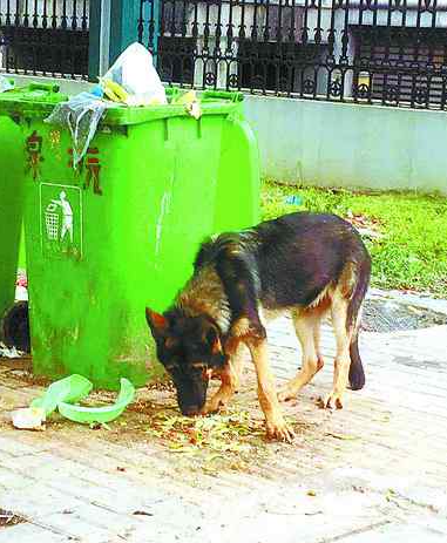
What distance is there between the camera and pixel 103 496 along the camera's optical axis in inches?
178

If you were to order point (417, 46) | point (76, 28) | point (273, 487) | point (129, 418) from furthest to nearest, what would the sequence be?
point (76, 28) → point (417, 46) → point (129, 418) → point (273, 487)

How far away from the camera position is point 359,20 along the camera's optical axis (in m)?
12.3

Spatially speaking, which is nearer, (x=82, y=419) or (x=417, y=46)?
(x=82, y=419)

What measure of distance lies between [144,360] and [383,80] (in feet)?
22.9

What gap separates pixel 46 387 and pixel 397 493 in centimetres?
204

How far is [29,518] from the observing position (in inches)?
169

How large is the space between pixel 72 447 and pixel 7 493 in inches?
24.1

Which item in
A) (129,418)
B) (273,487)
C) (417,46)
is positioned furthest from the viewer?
(417,46)

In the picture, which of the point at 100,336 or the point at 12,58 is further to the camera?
the point at 12,58

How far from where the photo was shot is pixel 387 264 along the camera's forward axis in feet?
29.7

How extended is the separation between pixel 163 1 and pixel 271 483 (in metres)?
9.95

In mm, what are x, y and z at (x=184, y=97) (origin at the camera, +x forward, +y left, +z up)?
(5921, 187, 841)

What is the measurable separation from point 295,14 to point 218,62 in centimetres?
100

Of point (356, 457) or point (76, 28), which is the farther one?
point (76, 28)

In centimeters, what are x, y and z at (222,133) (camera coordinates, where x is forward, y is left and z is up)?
(641, 1, 73)

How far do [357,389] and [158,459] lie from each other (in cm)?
146

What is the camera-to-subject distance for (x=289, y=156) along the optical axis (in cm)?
1286

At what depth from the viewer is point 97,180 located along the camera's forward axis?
5655mm

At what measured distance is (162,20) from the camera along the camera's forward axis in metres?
14.0

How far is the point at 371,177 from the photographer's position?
40.3 feet

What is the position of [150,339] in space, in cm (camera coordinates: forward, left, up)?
(594, 35, -33)

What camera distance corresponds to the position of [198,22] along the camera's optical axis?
14.2m
